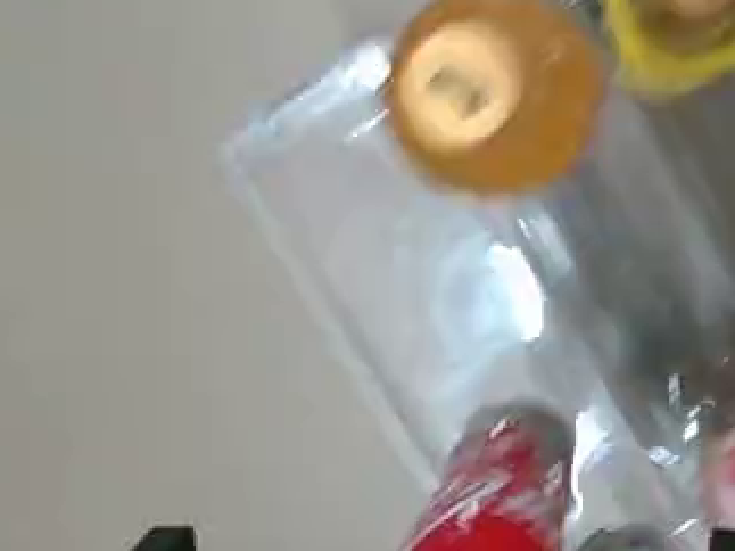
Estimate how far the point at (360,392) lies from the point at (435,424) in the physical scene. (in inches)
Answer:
2.0
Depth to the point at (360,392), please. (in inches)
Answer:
21.9
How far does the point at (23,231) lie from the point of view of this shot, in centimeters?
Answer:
59.6
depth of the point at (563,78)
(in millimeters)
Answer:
252
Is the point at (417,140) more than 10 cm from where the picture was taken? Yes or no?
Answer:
yes
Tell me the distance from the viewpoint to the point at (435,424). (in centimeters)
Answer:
54.3
